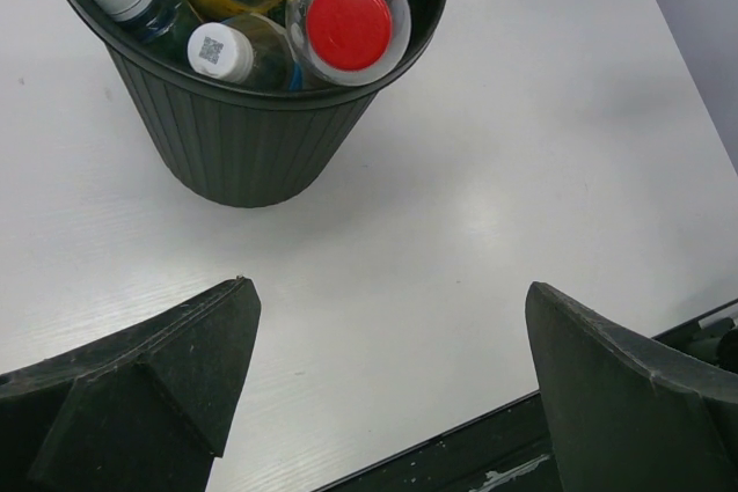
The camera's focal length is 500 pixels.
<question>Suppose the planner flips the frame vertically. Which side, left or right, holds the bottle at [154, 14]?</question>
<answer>left</answer>
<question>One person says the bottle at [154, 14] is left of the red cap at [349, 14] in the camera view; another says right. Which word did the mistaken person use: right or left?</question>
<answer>right</answer>
